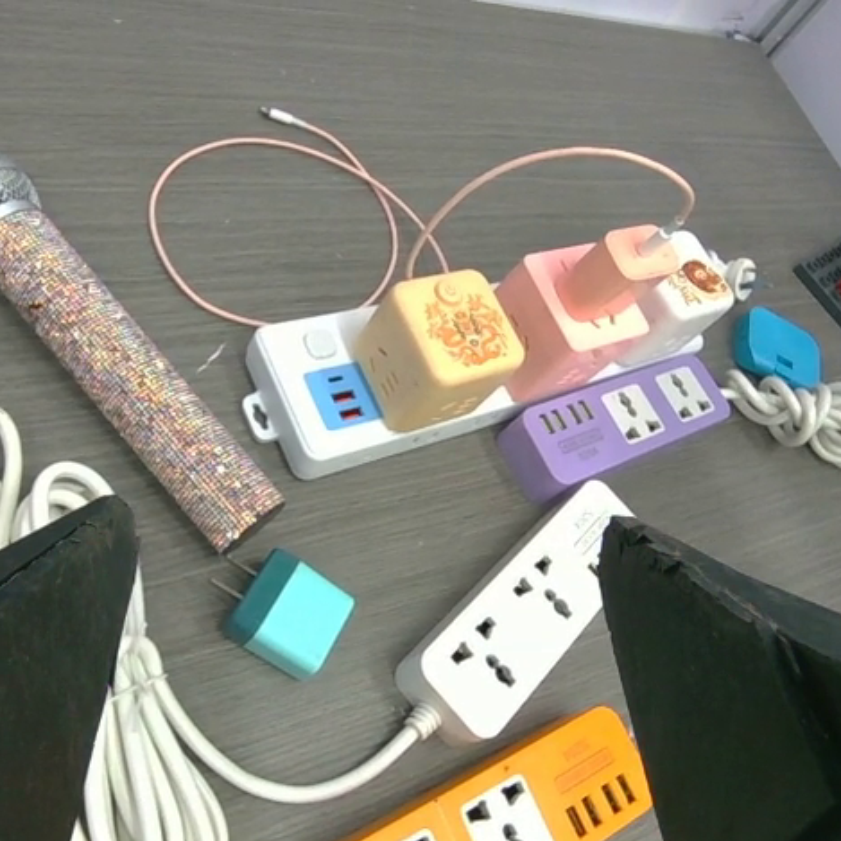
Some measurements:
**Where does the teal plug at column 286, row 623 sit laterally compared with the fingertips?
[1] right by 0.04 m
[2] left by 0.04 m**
2

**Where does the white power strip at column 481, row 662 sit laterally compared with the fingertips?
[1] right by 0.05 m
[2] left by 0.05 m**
1

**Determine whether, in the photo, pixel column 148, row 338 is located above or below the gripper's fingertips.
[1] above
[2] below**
1

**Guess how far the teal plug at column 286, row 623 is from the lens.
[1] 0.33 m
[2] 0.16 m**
1

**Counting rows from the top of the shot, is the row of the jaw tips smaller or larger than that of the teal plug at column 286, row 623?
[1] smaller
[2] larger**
1

